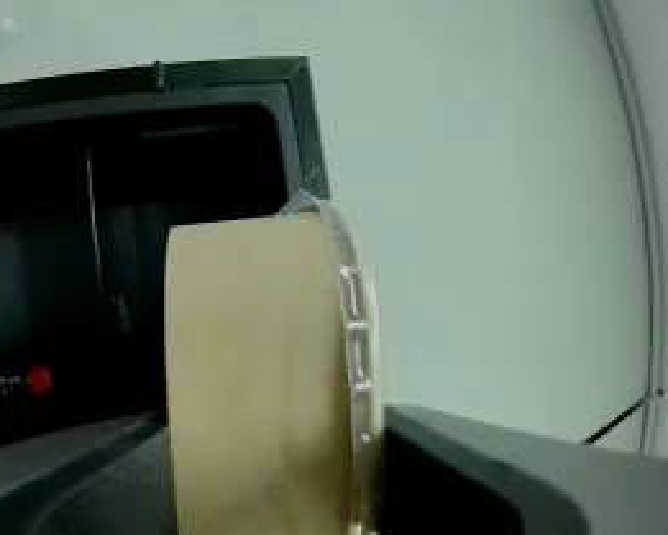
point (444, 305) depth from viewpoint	100.2 cm
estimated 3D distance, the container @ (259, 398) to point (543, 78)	139.6 cm
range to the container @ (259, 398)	8.4 cm
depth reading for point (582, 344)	123.8 cm
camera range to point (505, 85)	105.3 cm
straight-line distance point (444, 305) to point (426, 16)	78.4 cm
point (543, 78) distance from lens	111.4 cm
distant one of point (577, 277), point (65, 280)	point (577, 277)
